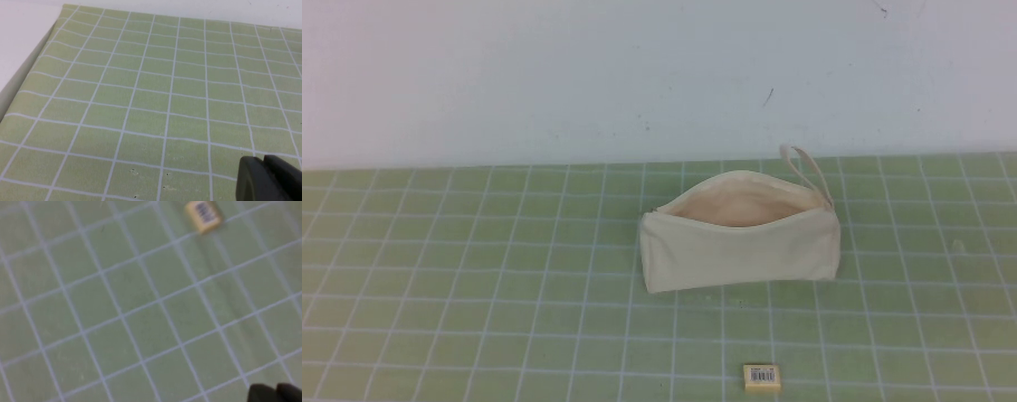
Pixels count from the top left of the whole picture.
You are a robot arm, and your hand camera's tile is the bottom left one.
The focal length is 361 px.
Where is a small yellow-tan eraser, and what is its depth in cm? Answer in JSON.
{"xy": [203, 214], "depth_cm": 37.4}
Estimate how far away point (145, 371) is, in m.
0.341
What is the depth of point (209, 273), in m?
0.362
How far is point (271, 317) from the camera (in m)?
0.358
